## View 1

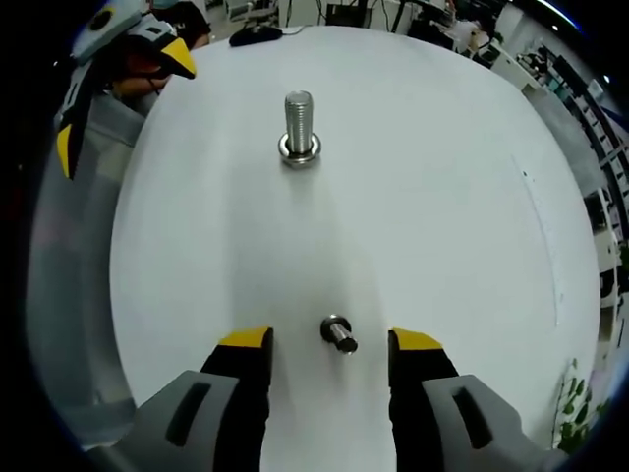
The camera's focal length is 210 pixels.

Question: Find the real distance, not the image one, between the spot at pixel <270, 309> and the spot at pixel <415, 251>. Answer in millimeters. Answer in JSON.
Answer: {"estimate_mm": 120}

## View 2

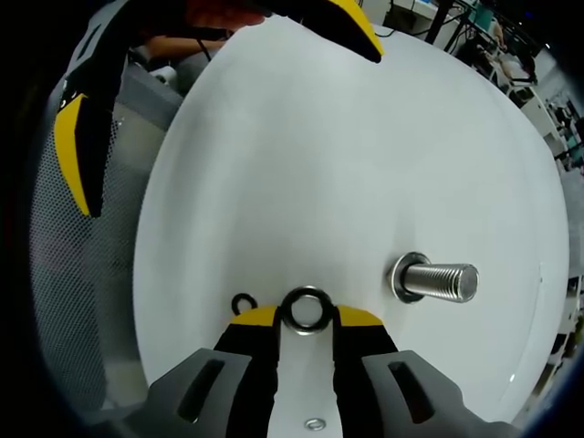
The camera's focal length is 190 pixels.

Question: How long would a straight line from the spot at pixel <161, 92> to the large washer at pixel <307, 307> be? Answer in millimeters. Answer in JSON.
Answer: {"estimate_mm": 257}

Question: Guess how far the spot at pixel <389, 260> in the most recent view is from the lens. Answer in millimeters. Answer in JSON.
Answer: {"estimate_mm": 126}

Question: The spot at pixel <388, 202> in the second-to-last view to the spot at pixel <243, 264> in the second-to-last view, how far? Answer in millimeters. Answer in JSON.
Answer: {"estimate_mm": 126}

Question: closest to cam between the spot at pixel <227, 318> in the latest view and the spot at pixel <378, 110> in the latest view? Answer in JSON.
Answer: {"estimate": "spot at pixel <227, 318> in the latest view"}

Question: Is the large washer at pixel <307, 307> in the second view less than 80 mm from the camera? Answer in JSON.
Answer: {"estimate": false}

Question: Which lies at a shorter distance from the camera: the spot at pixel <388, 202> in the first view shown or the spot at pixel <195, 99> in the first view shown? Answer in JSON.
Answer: {"estimate": "spot at pixel <388, 202> in the first view shown"}

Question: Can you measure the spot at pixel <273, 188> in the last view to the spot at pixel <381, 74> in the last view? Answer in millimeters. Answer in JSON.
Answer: {"estimate_mm": 193}

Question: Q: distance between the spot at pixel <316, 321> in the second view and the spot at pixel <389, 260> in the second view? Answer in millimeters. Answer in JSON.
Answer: {"estimate_mm": 67}

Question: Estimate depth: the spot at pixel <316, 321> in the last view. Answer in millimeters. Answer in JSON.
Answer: {"estimate_mm": 119}

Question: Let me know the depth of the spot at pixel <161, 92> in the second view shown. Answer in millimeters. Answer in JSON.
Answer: {"estimate_mm": 136}

